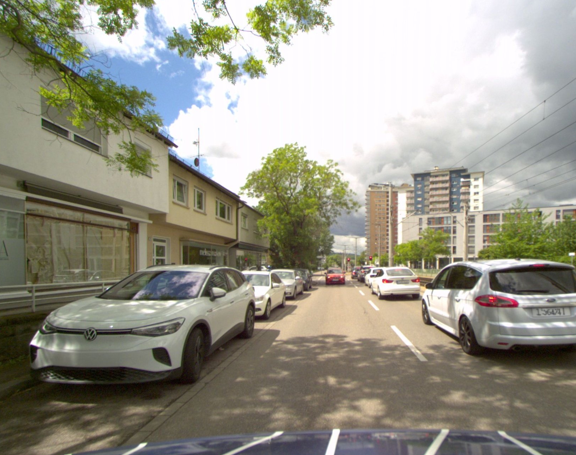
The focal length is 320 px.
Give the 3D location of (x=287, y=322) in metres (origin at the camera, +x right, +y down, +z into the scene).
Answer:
(0.01, 2.94, 9.77)

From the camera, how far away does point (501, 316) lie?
4103 mm

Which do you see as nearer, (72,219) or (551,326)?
(551,326)

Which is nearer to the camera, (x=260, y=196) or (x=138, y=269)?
(x=138, y=269)

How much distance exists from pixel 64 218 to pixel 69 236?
1.86 ft

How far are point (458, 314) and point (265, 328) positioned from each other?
532 centimetres

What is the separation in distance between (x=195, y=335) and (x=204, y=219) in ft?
51.3

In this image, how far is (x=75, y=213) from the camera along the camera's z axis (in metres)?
11.3

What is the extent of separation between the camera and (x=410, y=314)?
10.4 metres

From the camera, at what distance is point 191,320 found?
179 inches

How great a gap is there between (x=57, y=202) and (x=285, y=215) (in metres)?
17.0

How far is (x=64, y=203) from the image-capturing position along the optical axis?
1117cm

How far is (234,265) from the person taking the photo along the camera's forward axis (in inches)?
1024

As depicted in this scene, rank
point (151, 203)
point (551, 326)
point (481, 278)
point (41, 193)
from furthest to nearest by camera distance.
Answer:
point (151, 203), point (41, 193), point (481, 278), point (551, 326)

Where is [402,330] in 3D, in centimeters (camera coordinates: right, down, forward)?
(298, 268, 779)

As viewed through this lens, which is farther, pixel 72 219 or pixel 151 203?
pixel 151 203

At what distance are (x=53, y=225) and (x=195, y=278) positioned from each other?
702 cm

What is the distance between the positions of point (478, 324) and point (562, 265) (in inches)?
1054

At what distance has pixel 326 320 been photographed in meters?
9.86

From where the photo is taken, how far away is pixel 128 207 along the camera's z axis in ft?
44.1

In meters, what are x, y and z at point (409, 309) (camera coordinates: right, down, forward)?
(4.69, 3.12, 11.56)

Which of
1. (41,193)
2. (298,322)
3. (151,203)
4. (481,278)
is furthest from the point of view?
(151,203)

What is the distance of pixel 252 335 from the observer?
755cm
